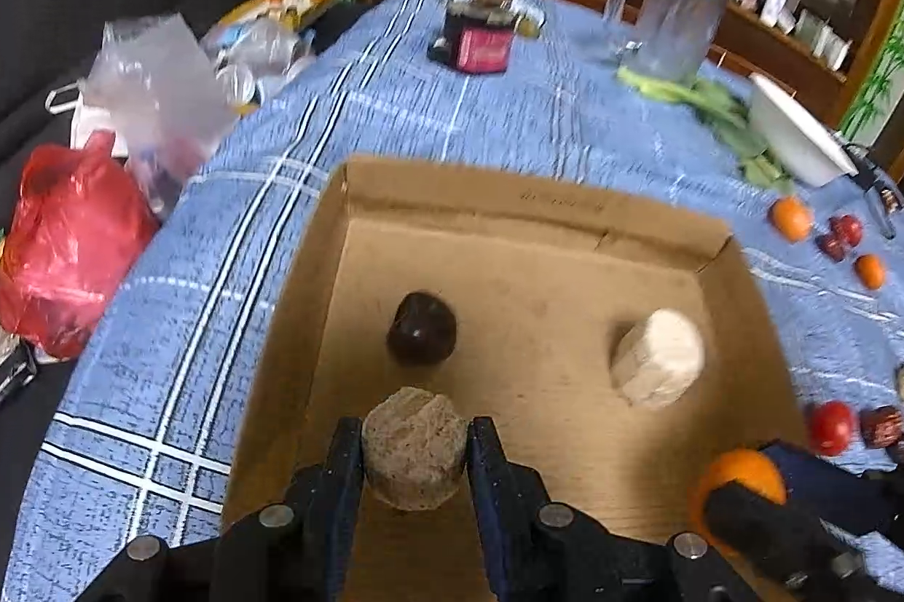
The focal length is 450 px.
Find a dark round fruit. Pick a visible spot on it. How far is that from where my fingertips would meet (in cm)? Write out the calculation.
Where the fingertips would meet: at (416, 430), depth ≈ 13.1 cm
Dark round fruit: at (420, 326), depth ≈ 15.8 cm
Forward = object depth − fingertip depth = 15.8 − 13.1 = 2.7 cm
Right of the fingertips ≈ 0.1 cm
Down from the fingertips ≈ -3.0 cm
Distance = √(forward² + right² + down²) = √(2.7² + 0.1² + (-3.0)²) = 4.0 cm
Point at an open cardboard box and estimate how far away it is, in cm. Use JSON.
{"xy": [534, 200], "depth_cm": 19.5}
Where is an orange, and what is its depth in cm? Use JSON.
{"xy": [752, 469], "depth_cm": 10.0}
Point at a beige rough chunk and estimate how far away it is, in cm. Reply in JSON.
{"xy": [414, 456], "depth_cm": 10.6}
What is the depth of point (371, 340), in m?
0.176
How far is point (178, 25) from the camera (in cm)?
50.5
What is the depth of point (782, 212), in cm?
24.9
